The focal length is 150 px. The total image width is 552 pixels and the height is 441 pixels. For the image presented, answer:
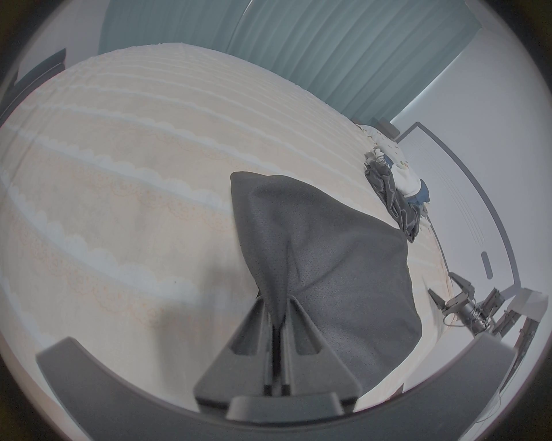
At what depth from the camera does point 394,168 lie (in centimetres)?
35.7

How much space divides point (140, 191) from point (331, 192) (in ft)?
0.778

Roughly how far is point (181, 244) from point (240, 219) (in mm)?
49

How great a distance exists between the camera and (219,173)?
0.461 feet

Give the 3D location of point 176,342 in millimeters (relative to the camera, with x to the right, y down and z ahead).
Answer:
(-58, 72, 62)

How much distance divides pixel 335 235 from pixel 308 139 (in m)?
0.229

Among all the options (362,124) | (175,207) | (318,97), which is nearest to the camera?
(175,207)

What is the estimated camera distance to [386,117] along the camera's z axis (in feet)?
3.925

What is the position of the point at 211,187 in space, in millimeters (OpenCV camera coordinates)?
(-58, -30, 129)

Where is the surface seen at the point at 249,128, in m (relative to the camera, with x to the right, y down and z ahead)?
(-0.039, -0.142, 0.207)

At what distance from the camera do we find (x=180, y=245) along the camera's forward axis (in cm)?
9.3

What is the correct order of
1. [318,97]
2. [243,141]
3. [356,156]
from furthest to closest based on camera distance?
[318,97] → [356,156] → [243,141]

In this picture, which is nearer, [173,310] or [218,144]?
[173,310]

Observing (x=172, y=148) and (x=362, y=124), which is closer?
(x=172, y=148)

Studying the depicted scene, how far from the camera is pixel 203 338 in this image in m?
0.071

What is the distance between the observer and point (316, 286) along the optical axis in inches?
4.92

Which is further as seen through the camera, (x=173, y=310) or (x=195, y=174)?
(x=195, y=174)

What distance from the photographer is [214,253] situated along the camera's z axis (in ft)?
0.337

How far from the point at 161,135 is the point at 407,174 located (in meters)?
0.579

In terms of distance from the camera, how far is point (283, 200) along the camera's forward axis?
14.1cm

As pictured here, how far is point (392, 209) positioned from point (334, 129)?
361 mm

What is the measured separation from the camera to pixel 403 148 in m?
0.970

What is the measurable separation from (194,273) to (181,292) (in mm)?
16
